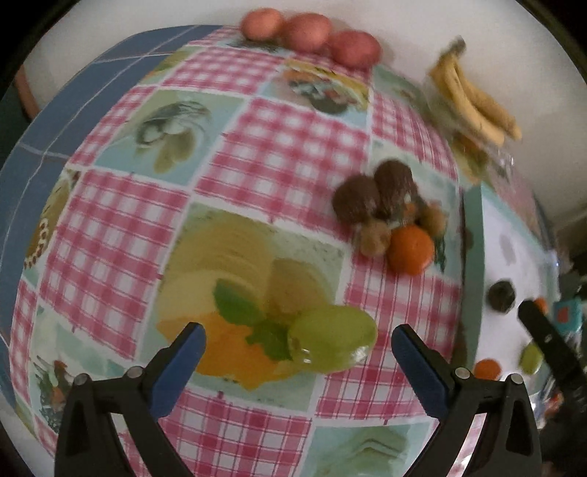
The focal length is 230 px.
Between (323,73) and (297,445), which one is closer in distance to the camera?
(297,445)

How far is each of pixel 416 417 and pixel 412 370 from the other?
0.111 m

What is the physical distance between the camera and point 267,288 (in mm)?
138

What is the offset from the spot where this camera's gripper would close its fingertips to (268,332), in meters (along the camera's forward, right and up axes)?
(0.000, -0.017, -0.010)

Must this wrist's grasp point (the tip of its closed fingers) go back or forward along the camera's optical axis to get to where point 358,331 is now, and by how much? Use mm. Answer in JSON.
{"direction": "back", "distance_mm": 21}

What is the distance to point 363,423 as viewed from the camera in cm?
12.5

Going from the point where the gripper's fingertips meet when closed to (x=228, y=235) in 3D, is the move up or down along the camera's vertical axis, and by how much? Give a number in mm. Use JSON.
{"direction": "up", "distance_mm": 49}

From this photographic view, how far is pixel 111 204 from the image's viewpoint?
4.94 inches

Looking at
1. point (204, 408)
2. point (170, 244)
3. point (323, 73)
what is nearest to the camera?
point (204, 408)

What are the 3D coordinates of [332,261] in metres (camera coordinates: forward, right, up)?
(0.152, 0.024, -0.002)

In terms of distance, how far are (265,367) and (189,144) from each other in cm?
17.6

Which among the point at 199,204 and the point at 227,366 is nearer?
the point at 227,366

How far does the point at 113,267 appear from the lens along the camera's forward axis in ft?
0.382

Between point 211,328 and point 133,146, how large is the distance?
0.168 metres

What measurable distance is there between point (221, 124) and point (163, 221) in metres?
0.098

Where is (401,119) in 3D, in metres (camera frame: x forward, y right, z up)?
(0.216, 0.127, 0.170)

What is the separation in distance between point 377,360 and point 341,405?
0.040 meters

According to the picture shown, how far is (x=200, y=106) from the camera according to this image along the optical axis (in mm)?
164

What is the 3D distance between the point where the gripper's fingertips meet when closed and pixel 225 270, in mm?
52

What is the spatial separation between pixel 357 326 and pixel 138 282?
0.135 metres

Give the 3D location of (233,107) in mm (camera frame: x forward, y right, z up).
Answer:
(170, -59, 140)

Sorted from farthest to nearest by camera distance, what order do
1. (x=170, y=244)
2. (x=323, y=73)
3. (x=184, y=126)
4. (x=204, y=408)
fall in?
(x=323, y=73) > (x=184, y=126) > (x=170, y=244) > (x=204, y=408)

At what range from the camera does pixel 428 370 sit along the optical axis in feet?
0.220

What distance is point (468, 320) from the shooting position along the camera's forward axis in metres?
0.146

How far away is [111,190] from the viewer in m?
0.128

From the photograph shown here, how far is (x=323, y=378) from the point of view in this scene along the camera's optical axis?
0.129m
